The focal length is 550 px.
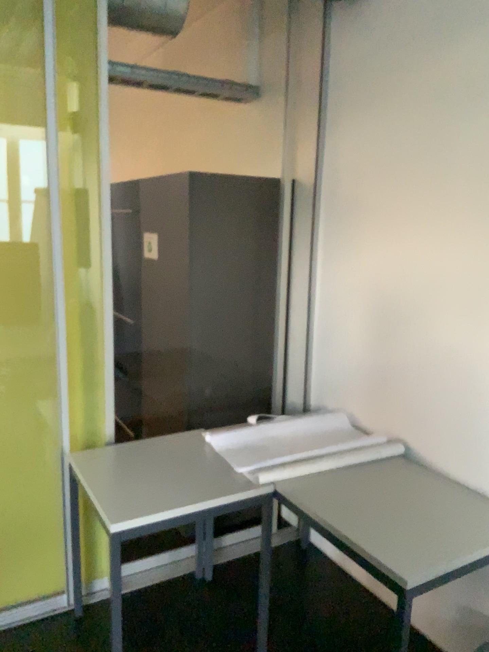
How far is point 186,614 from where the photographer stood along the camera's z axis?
2.31m

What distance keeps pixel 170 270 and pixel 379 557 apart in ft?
5.77

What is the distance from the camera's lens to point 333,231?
260 cm

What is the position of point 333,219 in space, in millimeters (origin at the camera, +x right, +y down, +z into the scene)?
(428, -473, 2594)

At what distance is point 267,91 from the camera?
9.82ft

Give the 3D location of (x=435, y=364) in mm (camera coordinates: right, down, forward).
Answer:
(739, 175, 2104)

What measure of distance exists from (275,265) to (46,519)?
1.59m

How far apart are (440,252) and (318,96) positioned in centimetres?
110

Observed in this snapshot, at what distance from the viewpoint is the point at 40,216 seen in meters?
2.08

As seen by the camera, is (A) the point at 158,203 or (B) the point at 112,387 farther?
(A) the point at 158,203

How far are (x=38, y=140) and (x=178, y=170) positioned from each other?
6.98ft

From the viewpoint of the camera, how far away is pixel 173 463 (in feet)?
6.91

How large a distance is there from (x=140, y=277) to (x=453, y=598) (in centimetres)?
224

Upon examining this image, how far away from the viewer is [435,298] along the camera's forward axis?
2.09m

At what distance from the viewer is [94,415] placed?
233cm

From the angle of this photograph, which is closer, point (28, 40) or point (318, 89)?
point (28, 40)

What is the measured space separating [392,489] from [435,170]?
118 cm

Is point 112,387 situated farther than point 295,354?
No

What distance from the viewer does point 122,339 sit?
3.35 metres

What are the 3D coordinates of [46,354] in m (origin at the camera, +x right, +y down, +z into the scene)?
(-0.79, 0.14, 2.18)

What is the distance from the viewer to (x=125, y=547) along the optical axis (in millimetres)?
2793

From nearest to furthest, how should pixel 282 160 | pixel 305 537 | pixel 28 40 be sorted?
1. pixel 28 40
2. pixel 282 160
3. pixel 305 537

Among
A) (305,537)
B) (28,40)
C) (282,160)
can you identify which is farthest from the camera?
(305,537)
